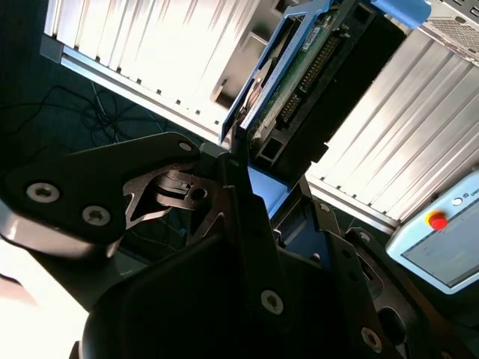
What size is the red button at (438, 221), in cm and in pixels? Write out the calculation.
Physical span ≈ 3.5 cm
Edge pixels: (431, 212), (443, 227)
Apparent span = √((443 - 431)² + (227 - 212)²) = 19 px
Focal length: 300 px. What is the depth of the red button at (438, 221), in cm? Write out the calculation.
Depth = focal length × physical span / apparent span = 300 × 3.5 / 19 = 55.3 cm
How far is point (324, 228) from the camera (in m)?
0.114
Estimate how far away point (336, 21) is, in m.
0.114
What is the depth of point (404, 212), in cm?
62.1
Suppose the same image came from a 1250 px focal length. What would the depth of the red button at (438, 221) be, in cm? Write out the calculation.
Depth = focal length × physical span / apparent span = 1250 × 3.5 / 19 = 230.3 cm
